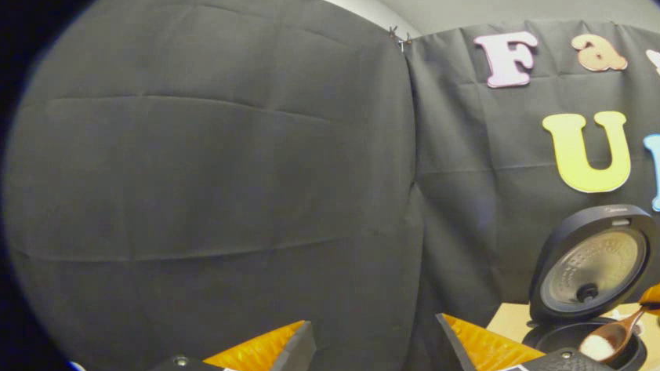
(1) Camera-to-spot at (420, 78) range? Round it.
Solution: I'd estimate 40 inches.
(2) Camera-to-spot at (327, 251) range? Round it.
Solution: I'd estimate 27 inches.
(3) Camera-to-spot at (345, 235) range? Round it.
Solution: I'd estimate 28 inches.
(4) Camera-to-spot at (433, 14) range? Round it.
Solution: I'd estimate 77 inches.
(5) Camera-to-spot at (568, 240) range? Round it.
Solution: I'd estimate 8 inches.
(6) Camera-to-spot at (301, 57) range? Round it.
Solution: I'd estimate 28 inches.
